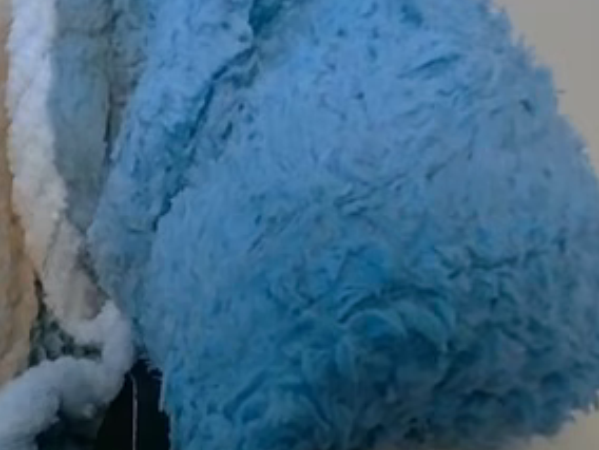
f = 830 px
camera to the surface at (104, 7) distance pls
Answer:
Its depth is about 4.1 inches.
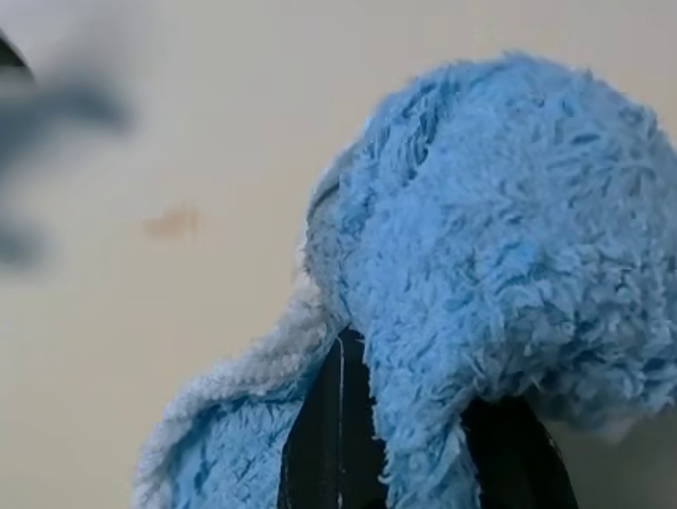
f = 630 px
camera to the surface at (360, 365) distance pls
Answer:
Its depth is about 3.7 inches.
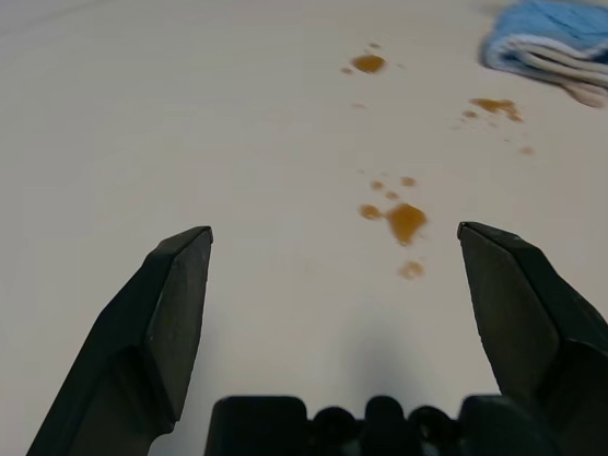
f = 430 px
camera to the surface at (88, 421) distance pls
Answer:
Its depth is about 2.6 inches.
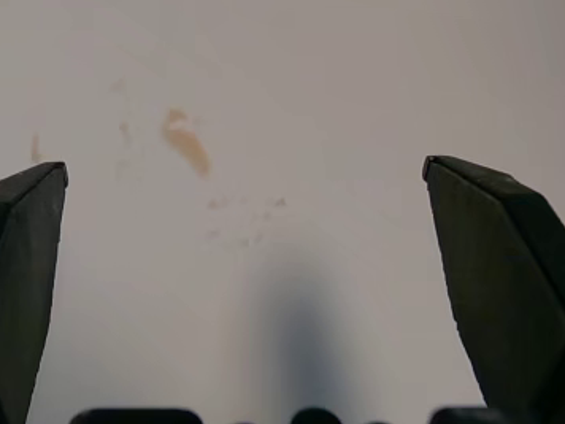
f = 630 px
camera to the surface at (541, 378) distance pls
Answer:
Its depth is about 3.4 inches.
